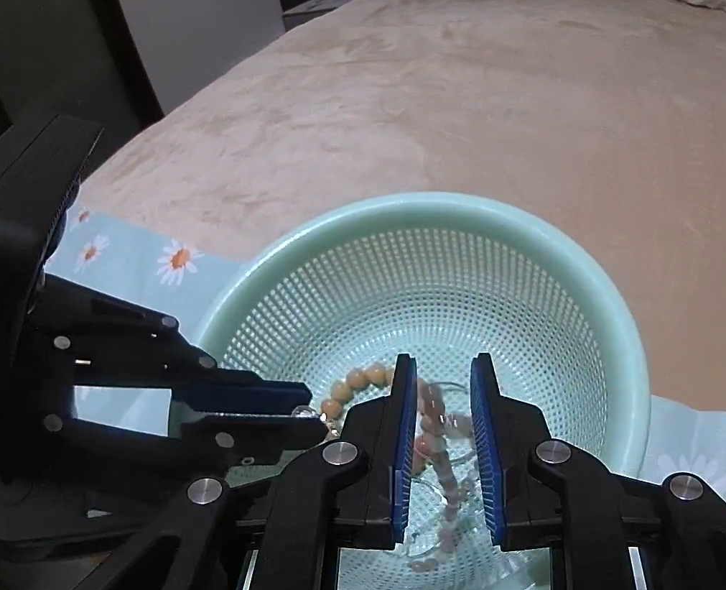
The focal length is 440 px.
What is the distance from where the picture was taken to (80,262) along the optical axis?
471mm

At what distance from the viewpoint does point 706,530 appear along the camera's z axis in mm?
49

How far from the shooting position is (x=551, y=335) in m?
0.211

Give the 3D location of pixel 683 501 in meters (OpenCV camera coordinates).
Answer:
(0.054, 0.038, 0.057)

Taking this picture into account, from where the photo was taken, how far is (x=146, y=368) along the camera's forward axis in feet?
0.531

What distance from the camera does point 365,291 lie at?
26.4 cm

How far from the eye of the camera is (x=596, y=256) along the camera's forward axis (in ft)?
0.897

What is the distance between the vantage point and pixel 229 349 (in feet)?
0.742

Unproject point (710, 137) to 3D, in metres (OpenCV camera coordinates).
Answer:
(0.342, -0.154, 0.319)

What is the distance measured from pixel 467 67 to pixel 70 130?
1.803ft

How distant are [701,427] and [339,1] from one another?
166.2 centimetres

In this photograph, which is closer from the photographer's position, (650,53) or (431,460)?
(431,460)

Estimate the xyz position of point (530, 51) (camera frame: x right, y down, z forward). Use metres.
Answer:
(0.232, -0.351, 0.534)

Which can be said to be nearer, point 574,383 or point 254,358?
point 574,383

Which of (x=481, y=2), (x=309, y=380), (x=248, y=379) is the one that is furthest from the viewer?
(x=481, y=2)

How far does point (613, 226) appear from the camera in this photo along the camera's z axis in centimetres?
28.6

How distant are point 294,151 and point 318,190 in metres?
0.105

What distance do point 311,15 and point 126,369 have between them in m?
1.631

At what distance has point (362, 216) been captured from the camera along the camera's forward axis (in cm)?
23.4

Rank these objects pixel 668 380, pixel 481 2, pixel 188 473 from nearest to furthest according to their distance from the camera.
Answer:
1. pixel 188 473
2. pixel 668 380
3. pixel 481 2

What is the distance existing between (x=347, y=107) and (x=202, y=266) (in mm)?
285

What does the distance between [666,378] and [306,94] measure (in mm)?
586

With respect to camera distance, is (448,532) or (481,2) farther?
(481,2)
